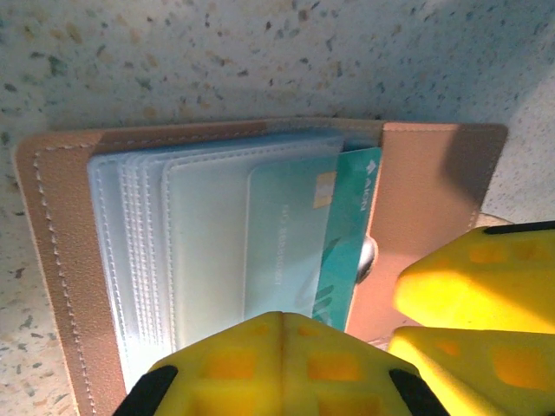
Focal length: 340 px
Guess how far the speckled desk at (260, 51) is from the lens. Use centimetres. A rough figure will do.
9 centimetres from the camera.
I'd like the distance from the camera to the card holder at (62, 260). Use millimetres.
Close to 77 millimetres.
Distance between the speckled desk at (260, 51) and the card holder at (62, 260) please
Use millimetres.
~72 millimetres
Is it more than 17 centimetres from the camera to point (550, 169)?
yep
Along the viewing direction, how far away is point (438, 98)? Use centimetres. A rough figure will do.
The depth is 14 centimetres.
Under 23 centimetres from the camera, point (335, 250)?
yep
